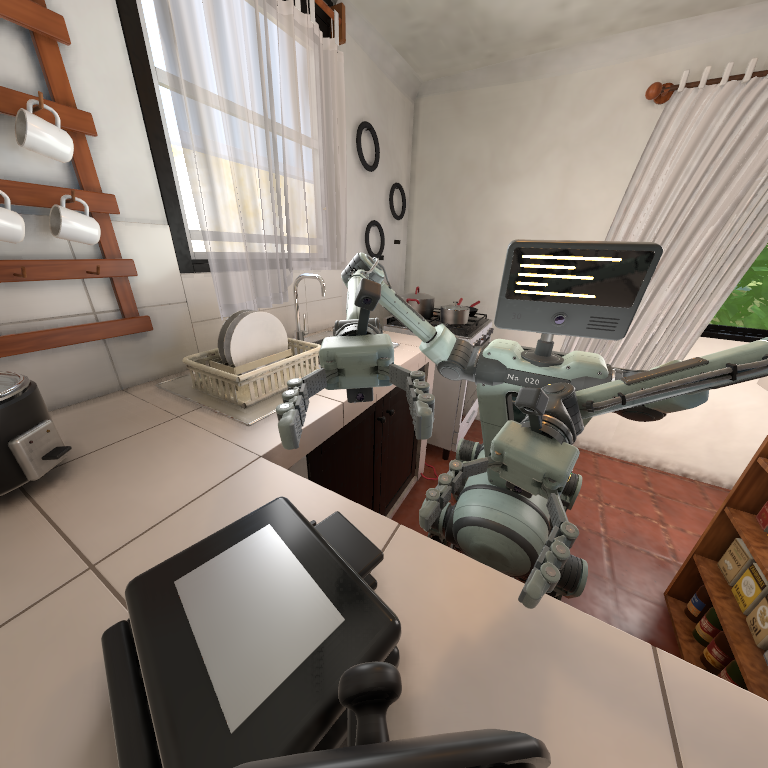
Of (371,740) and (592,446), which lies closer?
(371,740)

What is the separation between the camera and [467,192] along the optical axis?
6.810 ft

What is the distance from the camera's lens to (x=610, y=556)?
146.8cm

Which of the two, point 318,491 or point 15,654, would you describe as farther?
point 318,491

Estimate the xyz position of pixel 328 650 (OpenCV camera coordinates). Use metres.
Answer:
(-0.051, 0.247, 0.277)

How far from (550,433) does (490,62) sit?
2378mm

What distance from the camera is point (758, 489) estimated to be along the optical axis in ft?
3.349

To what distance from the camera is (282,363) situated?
0.932m

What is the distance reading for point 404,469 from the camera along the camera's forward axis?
67.12 inches

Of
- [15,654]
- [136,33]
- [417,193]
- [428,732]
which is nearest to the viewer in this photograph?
[428,732]

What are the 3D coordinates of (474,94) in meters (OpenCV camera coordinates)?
(0.566, -1.810, 1.876)

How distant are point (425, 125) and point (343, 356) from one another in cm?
248.6

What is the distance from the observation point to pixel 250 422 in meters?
0.794

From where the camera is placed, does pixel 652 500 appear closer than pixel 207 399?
No

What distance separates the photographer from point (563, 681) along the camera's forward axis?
335 mm

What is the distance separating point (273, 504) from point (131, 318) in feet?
2.808

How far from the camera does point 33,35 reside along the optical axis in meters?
0.657

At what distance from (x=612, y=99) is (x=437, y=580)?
2.431 metres

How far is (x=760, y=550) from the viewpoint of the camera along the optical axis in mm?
920

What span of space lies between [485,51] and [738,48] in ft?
3.692

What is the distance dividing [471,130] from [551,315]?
6.547 feet

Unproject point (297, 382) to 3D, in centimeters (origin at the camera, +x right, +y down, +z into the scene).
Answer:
(-8.3, -0.1, 28.7)

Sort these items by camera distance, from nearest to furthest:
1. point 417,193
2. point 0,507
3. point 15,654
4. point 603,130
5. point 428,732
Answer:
point 428,732, point 15,654, point 0,507, point 603,130, point 417,193
